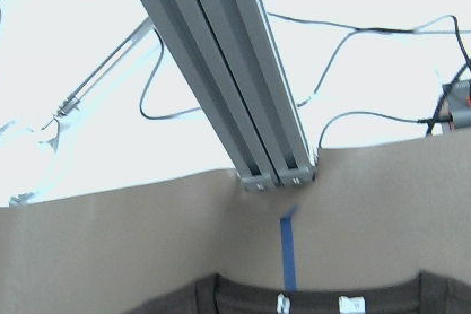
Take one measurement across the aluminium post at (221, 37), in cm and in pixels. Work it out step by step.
True size: about 6.4 cm
Endpoints: (176, 63), (266, 12)
Apparent size = sqrt((266 - 176)^2 + (63 - 12)^2) = 103 px
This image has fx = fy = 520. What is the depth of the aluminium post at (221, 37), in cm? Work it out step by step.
Distance from the camera = focal length * true size / apparent size = 520 * 6.4 / 103 = 32.3 cm
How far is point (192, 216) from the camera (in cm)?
49.8
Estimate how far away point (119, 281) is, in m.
0.496
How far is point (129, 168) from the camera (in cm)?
69.0
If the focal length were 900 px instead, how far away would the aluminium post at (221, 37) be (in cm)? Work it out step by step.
Distance from the camera = focal length * true size / apparent size = 900 * 6.4 / 103 = 55.9 cm
